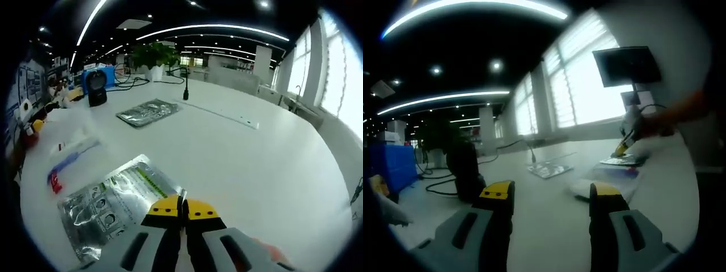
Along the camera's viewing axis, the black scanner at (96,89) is 31 centimeters out.
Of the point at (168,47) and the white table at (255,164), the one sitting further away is the point at (168,47).
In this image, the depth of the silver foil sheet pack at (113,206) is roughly 10 centimeters.
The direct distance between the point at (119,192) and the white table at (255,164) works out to 20 centimeters.
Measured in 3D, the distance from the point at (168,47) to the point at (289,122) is 84 centimeters.
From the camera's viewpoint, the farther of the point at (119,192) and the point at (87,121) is the point at (87,121).
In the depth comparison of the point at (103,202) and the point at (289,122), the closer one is the point at (103,202).
